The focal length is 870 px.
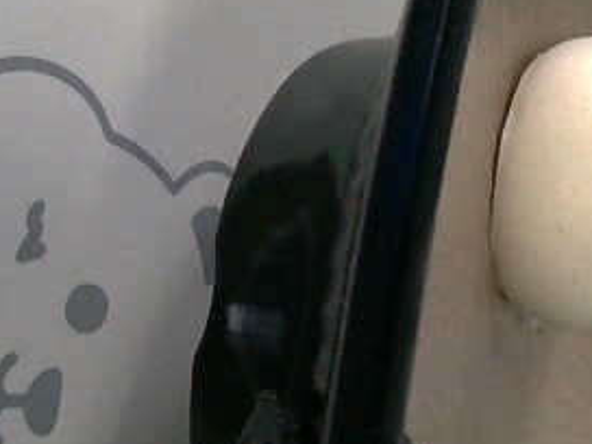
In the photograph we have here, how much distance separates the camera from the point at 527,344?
0.19m

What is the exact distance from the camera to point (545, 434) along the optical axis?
7.99 inches

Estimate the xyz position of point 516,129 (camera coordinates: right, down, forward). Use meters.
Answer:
(0.039, -0.016, 0.158)

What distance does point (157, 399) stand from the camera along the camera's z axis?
0.17m

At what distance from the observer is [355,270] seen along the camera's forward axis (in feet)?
0.22

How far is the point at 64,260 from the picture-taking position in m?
0.15

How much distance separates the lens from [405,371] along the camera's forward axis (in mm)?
68

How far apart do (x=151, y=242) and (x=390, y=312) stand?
10.8 cm

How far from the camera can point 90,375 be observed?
0.513 ft

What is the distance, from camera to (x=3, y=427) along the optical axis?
0.457 ft

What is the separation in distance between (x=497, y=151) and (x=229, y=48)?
64 mm

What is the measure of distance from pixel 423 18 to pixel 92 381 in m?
0.11

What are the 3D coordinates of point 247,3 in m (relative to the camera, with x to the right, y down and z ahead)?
(-0.011, -0.050, 0.196)

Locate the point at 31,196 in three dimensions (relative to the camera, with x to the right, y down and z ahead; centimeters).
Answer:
(-4.4, -0.4, 14.3)

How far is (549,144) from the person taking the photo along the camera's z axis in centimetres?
15.5

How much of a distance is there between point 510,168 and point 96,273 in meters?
0.08
